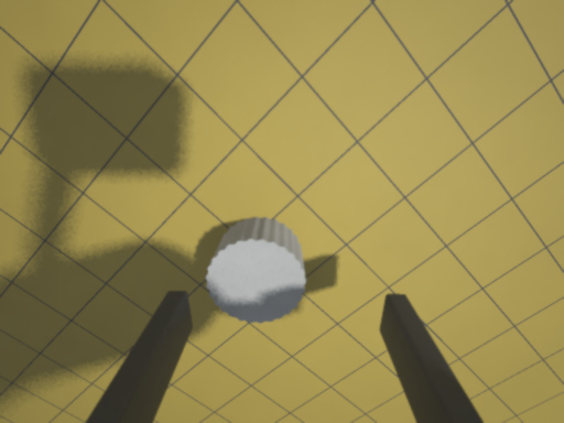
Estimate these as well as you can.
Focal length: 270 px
Judging by eye, the cap at (257, 271) is 120 mm from the camera.
Judging by eye, point (426, 246) is 144 mm from the camera.
Judging by eye, point (24, 182) is 133 mm from the camera.
In this image, the depth of point (85, 15) is roughly 108 mm.
Given point (36, 226) and point (19, 343), the farther one from the lens is point (19, 343).
The camera depth at point (321, 405) is 188 mm.
Point (321, 405) and the cap at (257, 271) are 135 mm apart.
